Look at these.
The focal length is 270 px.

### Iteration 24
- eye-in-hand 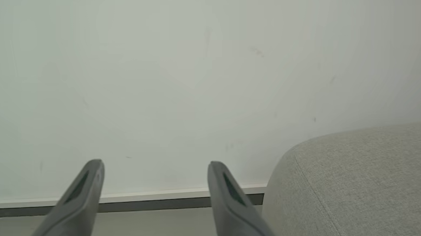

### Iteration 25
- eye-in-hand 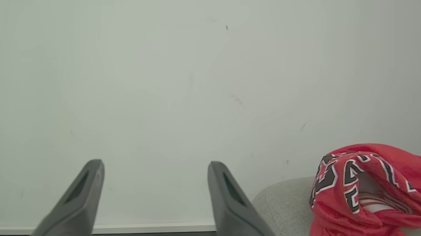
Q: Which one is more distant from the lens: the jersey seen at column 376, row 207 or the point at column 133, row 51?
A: The point at column 133, row 51 is the more distant one.
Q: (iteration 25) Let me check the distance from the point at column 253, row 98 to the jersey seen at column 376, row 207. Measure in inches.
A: They're about 15.5 inches apart.
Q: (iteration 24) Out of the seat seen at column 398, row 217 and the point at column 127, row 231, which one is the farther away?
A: The point at column 127, row 231 is further away.
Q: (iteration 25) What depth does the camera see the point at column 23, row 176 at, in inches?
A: I'd say 26.1 inches.
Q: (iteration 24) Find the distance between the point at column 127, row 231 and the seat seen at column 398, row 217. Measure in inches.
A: It's about 25.5 inches.
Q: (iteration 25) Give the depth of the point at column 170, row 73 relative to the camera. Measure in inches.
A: Close to 24.7 inches.
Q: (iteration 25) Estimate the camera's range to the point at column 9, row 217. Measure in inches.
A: 27.3 inches, roughly.
